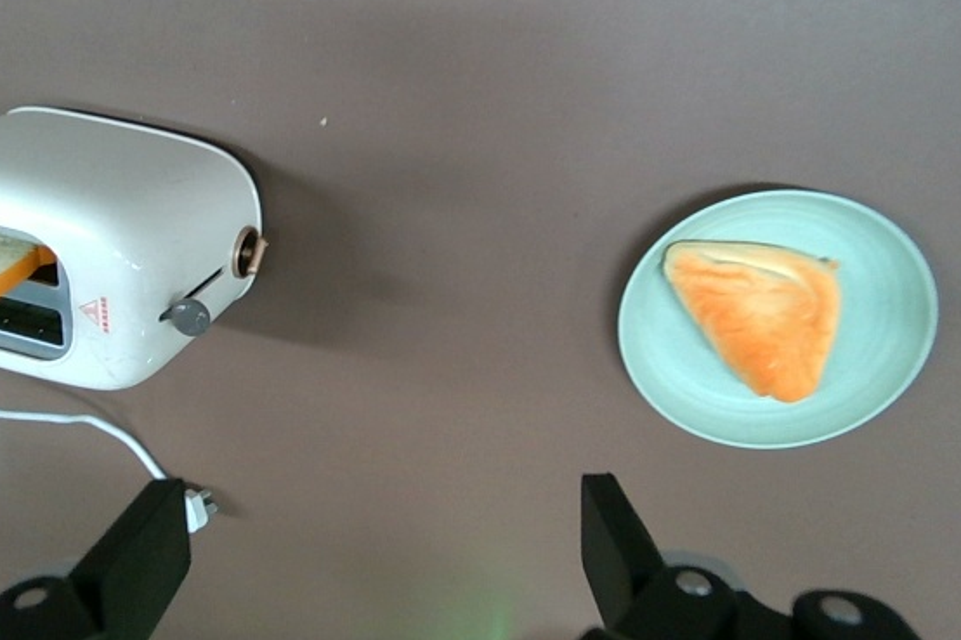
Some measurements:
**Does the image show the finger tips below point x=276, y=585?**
no

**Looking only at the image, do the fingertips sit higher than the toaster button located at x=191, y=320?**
no

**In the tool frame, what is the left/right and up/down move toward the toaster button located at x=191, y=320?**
left by 5 inches, down by 1 inch

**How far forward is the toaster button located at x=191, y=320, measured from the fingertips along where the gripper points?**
around 9 inches

